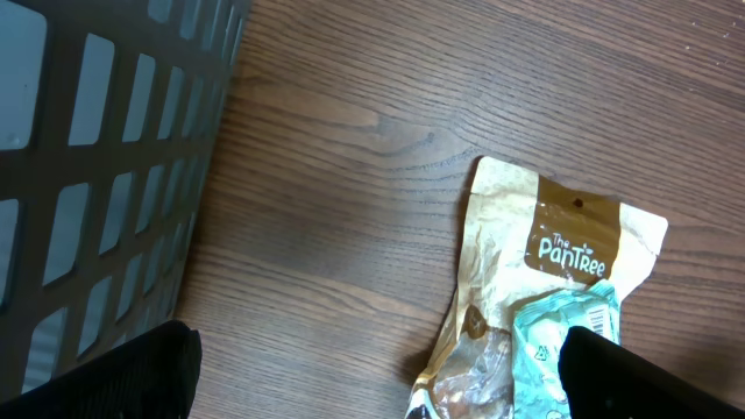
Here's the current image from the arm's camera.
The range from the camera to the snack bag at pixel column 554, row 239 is 9.8 inches.
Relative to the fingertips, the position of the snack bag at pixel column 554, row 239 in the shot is higher.
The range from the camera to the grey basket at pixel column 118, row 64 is 4.3 inches.
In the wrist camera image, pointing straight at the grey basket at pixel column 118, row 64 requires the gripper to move up.
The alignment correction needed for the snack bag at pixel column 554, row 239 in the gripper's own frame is 4.7 inches to the right and 2.2 inches down.
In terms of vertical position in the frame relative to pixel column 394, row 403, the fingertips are further up.
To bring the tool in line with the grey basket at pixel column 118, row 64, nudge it left.
